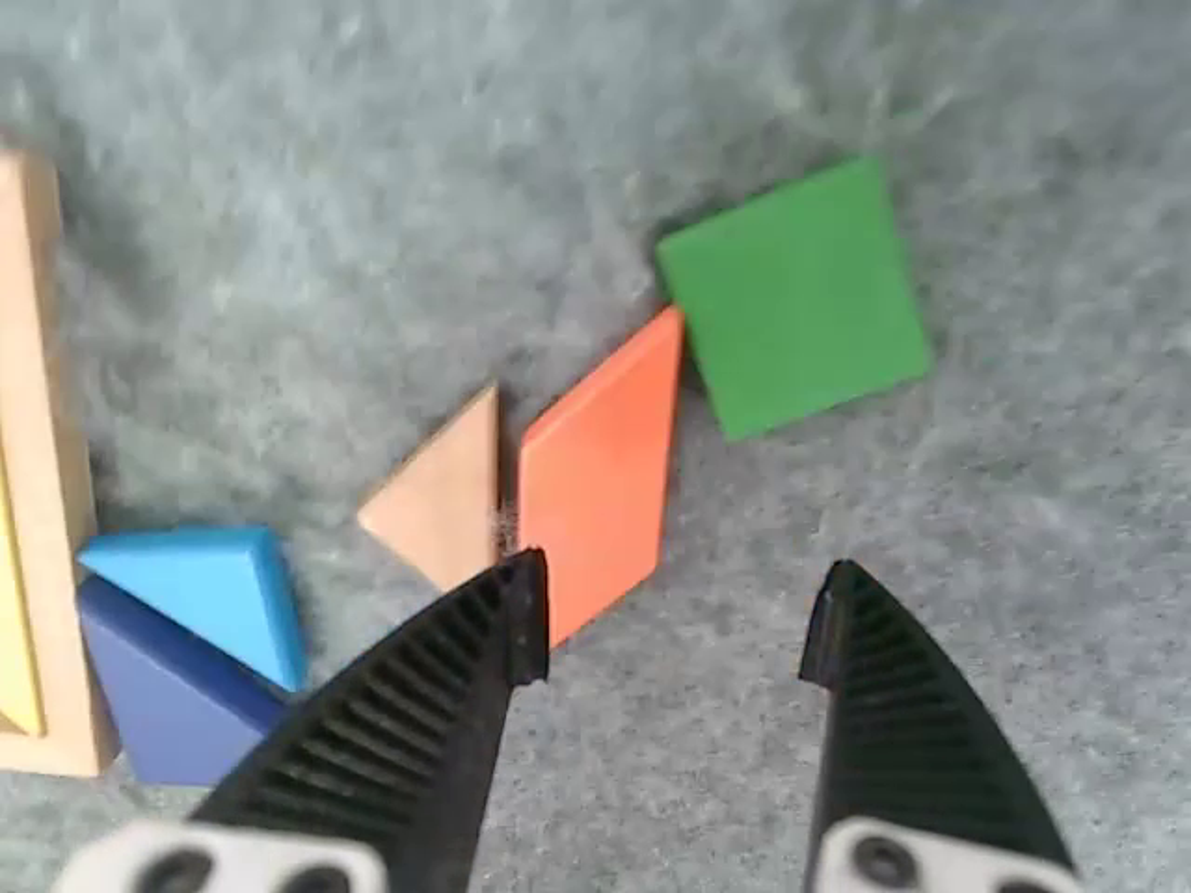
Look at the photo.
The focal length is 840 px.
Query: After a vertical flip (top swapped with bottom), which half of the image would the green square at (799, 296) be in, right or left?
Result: right
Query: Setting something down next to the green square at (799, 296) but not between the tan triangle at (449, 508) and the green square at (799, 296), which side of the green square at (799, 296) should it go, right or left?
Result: right
